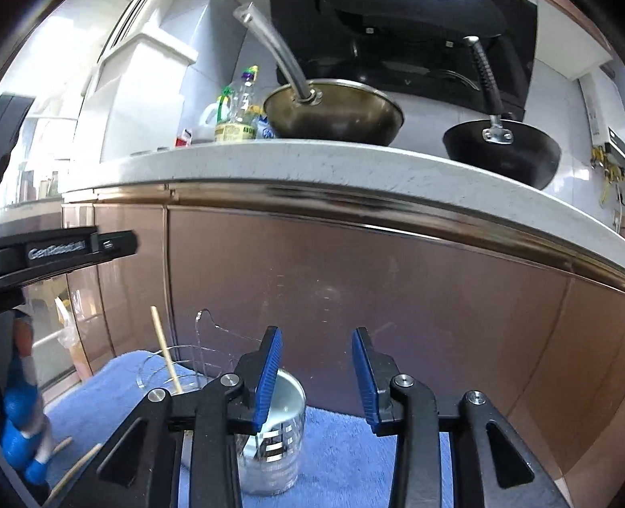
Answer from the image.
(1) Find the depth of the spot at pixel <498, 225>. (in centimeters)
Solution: 20.9 cm
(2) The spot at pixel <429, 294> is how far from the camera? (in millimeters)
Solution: 243 mm
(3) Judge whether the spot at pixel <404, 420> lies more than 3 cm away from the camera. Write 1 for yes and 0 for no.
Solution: 1
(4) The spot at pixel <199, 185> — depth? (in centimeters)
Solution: 28.4 cm
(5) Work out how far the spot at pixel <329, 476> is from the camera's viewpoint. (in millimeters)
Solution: 190 mm
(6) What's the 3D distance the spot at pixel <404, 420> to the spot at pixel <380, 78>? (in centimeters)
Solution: 88.3 cm
